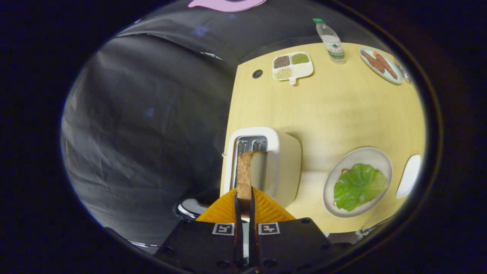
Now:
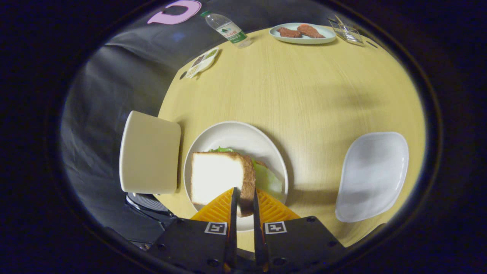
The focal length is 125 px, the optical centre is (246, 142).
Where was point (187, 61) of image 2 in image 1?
[247, 57]
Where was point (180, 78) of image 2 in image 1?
[254, 77]
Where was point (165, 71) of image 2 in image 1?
[219, 65]
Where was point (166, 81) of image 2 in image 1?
[222, 76]
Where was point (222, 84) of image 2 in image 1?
[341, 103]
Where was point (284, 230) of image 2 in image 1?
on the gripper
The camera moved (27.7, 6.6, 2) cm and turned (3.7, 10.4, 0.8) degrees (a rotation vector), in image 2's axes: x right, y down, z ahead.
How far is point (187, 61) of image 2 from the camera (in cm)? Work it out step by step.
In image 1: (247, 57)
Lens distortion: too large to triangulate
Depth by eye ~ 58.3 cm
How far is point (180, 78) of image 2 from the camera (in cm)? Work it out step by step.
In image 1: (254, 77)
Lens distortion: too large to triangulate
Depth by eye ~ 49.6 cm
